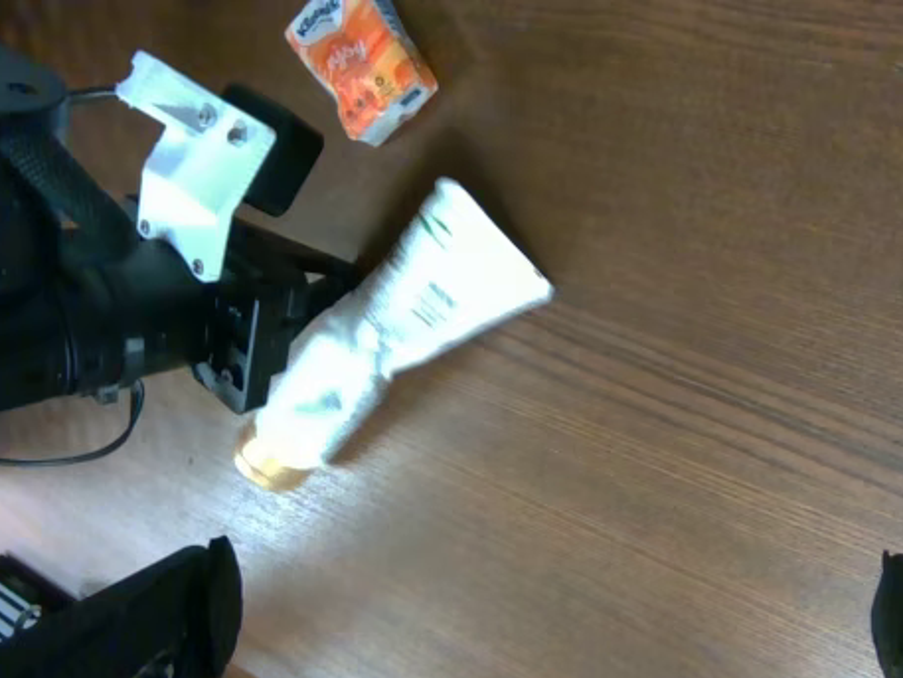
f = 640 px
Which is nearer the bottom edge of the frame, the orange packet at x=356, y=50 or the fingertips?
The fingertips are closer to the bottom edge than the orange packet at x=356, y=50.

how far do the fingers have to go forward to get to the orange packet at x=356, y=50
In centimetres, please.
About 28.3 cm, forward only.

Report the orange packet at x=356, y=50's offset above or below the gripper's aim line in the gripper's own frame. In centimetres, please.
You'd move 7.7 cm up.

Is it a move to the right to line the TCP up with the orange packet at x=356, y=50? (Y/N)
N

